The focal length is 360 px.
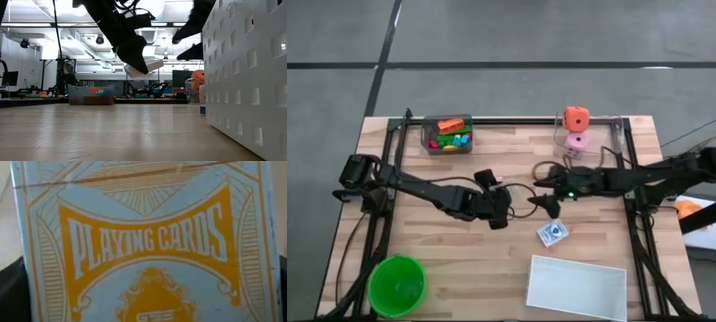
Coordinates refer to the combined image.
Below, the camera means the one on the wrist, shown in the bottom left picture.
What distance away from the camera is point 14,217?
11.35 inches

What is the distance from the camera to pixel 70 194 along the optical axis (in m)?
0.088

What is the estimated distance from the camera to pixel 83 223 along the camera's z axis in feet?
0.290

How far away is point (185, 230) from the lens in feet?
0.294

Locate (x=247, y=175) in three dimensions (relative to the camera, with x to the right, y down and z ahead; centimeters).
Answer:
(2.6, -1.6, 9.0)

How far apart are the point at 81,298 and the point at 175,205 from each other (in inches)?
1.28

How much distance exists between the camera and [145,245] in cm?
8.9

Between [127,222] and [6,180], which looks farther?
[6,180]

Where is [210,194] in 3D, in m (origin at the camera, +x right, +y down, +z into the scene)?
(0.016, -0.012, 0.089)

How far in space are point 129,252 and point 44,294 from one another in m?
0.023

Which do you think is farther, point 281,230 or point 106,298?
point 281,230

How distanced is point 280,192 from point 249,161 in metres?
0.132

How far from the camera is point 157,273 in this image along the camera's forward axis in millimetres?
90

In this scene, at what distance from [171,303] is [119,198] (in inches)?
1.14

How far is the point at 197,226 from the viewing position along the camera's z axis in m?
0.090

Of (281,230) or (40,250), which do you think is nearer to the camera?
(40,250)

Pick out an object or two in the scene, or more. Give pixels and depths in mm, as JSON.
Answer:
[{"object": "orange-and-white playing-card box", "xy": [145, 281], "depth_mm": 90}]

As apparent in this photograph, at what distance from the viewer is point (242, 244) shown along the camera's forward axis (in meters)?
0.091
